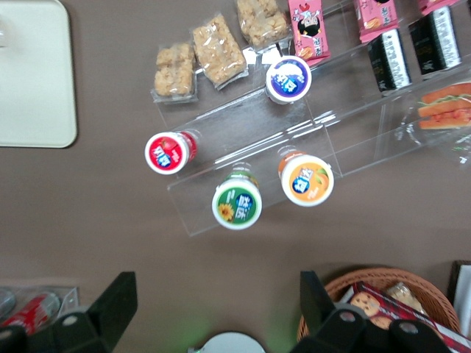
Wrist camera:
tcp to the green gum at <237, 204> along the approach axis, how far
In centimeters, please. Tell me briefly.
The gripper's remaining advance to be level with the green gum at <237, 204> is 16 centimeters.

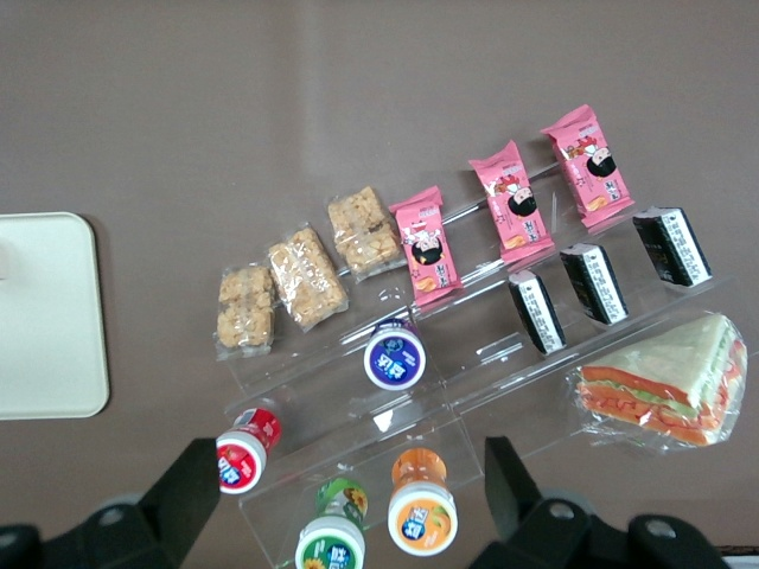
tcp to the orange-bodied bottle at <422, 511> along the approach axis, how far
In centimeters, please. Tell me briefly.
The gripper's remaining advance to be level with the orange-bodied bottle at <422, 511> is 18 centimeters.

